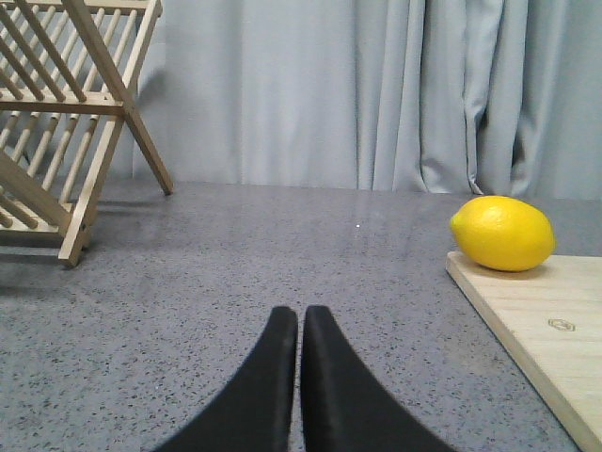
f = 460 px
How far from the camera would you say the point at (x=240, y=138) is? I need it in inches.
roughly 29.6 inches

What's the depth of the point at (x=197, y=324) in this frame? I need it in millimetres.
roughly 323 millimetres

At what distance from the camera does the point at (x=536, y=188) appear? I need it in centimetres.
roughly 77.2 centimetres

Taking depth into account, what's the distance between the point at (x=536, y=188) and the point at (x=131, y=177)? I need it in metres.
roughly 0.661 metres

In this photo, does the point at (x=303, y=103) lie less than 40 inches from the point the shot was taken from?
yes

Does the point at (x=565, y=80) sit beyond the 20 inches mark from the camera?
yes

